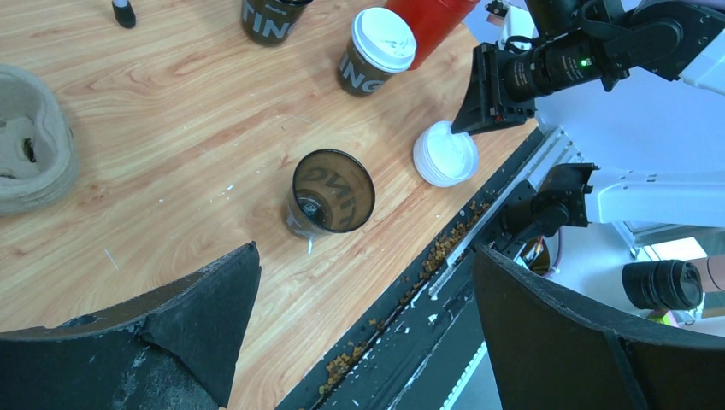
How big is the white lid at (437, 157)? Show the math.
Real size: about 9.6 cm
Edge pixels: (416, 168), (473, 140)
Size in pixels = sqrt((473 - 416)^2 + (168 - 140)^2) = 64 px
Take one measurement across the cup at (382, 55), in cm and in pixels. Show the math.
Real size: about 8.2 cm
Edge pixels: (348, 44), (410, 65)
Size in pixels = sqrt((410 - 348)^2 + (65 - 44)^2) = 65 px
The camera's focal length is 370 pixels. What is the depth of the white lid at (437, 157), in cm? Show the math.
Depth = focal length * real size / size in pixels = 370 * 9.6 / 64 = 55.5 cm
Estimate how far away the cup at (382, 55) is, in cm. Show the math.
Depth = focal length * real size / size in pixels = 370 * 8.2 / 65 = 46.7 cm
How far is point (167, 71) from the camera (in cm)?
42.1
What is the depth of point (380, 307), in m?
0.47
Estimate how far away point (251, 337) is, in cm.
37.8
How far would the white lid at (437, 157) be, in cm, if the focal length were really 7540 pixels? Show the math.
Depth = focal length * real size / size in pixels = 7540 * 9.6 / 64 = 1131.0 cm
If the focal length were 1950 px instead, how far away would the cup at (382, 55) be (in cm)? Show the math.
Depth = focal length * real size / size in pixels = 1950 * 8.2 / 65 = 246.0 cm
